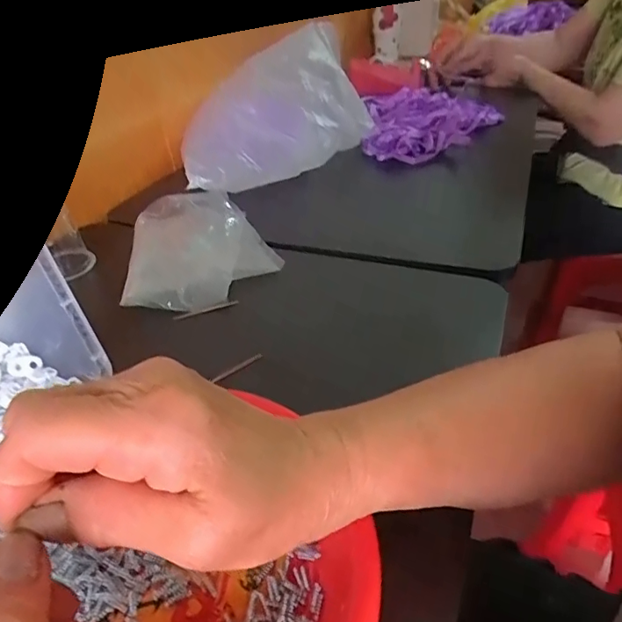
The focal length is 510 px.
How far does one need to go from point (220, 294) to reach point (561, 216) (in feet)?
2.696

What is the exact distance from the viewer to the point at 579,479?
0.265 metres

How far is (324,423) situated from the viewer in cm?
21.8

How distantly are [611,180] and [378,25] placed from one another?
659 millimetres

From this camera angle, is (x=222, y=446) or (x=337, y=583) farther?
(x=337, y=583)

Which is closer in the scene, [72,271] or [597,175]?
[72,271]

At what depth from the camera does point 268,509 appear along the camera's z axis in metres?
0.169

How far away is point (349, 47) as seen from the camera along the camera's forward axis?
1.350 meters

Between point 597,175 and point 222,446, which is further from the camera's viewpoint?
point 597,175

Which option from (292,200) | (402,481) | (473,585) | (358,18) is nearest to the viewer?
(402,481)

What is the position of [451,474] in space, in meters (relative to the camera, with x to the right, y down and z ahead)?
(0.065, 0.076, 0.237)

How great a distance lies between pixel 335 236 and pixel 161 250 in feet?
0.894

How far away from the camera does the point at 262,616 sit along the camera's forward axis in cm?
23.7

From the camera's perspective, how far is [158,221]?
0.574m

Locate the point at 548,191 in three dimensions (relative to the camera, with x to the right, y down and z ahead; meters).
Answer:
(0.446, -0.225, 0.955)

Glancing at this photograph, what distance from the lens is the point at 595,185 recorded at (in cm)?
113.5

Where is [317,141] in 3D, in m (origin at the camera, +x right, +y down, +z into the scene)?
(0.009, -0.226, 0.676)

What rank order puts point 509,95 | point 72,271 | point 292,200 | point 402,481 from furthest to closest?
point 509,95 > point 292,200 > point 72,271 > point 402,481

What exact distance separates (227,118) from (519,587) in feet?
1.983

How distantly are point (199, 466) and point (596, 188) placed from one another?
1.229 m

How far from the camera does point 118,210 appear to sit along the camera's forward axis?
63.8 centimetres

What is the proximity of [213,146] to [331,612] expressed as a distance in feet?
1.761

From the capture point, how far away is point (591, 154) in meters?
1.034
